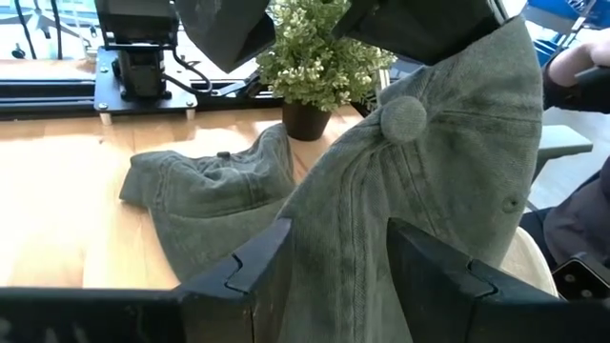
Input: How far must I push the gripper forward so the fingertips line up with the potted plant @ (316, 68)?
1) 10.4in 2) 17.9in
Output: 1
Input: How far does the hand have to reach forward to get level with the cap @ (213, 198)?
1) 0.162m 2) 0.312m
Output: 1
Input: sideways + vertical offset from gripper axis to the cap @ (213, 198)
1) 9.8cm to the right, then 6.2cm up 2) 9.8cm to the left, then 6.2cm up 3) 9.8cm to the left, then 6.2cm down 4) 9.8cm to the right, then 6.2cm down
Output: 3
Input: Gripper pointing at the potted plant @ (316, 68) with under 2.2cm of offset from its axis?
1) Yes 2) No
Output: 2
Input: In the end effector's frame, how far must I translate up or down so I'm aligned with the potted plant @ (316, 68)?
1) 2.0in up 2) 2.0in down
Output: 1
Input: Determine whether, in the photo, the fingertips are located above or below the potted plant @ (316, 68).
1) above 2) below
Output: 2
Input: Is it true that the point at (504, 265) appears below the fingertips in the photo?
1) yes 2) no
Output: 1
